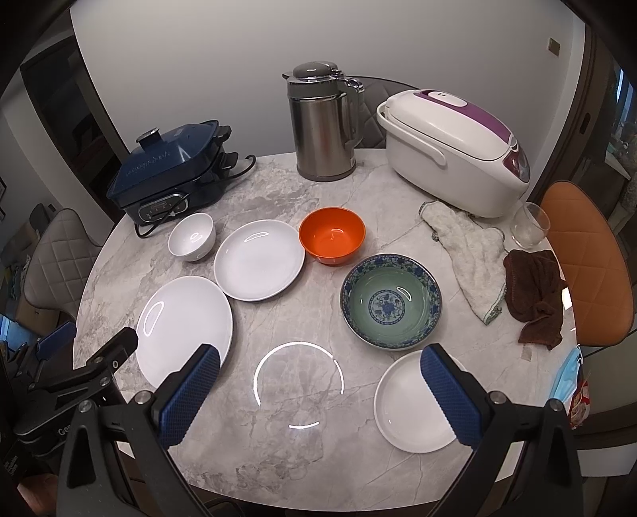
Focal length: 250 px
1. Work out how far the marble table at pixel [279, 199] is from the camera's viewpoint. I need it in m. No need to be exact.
0.55 m
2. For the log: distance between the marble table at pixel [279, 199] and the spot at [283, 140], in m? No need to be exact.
0.61 m
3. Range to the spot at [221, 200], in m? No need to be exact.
0.57 m
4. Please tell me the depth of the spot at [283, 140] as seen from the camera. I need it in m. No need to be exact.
0.97 m
